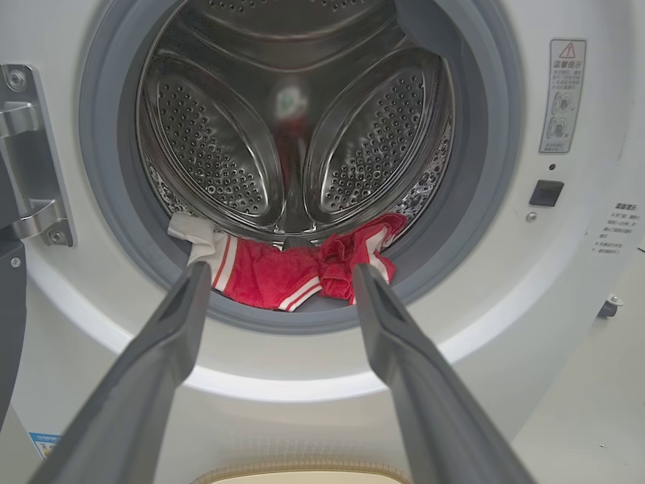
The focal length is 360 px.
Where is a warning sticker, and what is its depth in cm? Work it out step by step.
Location: (562, 95)
Edge pixels: (556, 153), (569, 38)
Apparent size = sqrt((569 - 556)^2 + (153 - 38)^2) = 116 px
Real size: about 7.8 cm
Distance from the camera = focal length * real size / apparent size = 360 * 7.8 / 116 = 24.2 cm
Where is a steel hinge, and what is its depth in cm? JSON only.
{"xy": [25, 156], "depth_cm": 25.6}
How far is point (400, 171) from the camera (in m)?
0.635
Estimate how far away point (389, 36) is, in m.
0.520
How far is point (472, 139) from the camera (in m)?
0.273
